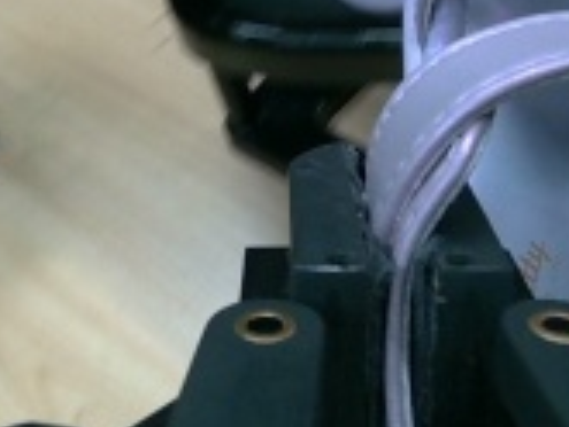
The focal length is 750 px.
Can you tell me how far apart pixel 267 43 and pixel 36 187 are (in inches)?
7.27

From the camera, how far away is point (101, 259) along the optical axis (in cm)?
34.5

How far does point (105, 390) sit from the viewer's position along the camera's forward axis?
30.5 cm

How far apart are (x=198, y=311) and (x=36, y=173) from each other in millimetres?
133

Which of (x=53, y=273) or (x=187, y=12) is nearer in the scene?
(x=187, y=12)

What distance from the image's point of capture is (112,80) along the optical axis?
421 millimetres

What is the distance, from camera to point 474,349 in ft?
0.254

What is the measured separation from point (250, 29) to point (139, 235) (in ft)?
0.430

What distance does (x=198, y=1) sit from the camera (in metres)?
0.273

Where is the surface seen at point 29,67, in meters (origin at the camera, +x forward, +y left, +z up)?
(0.447, 0.153, 0.088)

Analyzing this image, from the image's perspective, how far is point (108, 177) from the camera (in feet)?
1.233

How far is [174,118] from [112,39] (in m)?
0.091

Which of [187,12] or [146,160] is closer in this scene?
[187,12]

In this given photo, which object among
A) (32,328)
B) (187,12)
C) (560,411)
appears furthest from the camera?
(32,328)

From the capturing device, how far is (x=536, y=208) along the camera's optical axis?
108mm

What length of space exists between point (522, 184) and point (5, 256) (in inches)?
11.95

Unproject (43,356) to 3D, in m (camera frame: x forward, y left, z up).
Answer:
(0.321, 0.101, -0.059)

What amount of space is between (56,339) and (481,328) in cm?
27.7

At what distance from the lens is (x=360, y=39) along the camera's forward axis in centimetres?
23.3

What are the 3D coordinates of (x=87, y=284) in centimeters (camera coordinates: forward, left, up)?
(33.9, 8.7, -3.1)

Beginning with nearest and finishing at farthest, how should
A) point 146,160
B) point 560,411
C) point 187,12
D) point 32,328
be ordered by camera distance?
point 560,411
point 187,12
point 32,328
point 146,160

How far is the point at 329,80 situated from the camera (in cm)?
25.0
